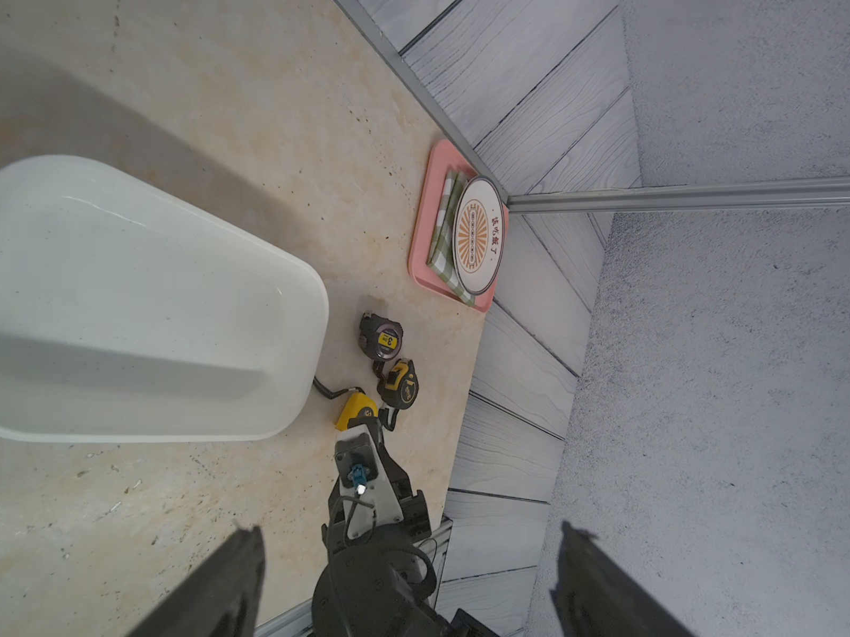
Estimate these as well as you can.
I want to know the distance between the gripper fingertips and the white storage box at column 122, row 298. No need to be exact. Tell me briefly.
Roughly 30 cm.
